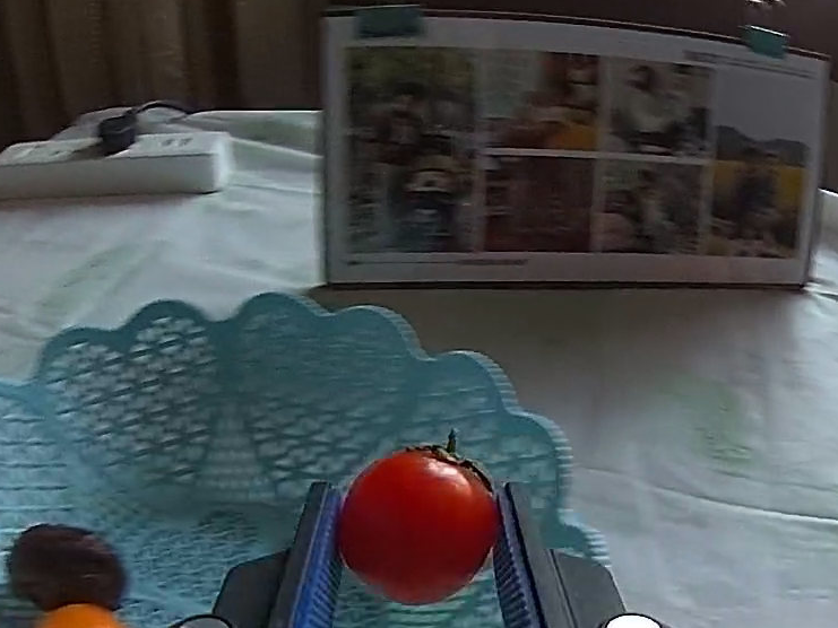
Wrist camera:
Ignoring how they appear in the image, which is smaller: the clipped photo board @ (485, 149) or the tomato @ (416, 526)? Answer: The tomato.
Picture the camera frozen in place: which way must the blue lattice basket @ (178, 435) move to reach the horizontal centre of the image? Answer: Right.
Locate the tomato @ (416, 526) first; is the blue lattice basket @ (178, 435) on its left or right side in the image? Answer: Left.
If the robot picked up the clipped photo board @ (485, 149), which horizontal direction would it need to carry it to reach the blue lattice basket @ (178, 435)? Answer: Left.
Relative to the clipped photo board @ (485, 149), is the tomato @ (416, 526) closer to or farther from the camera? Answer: Closer.
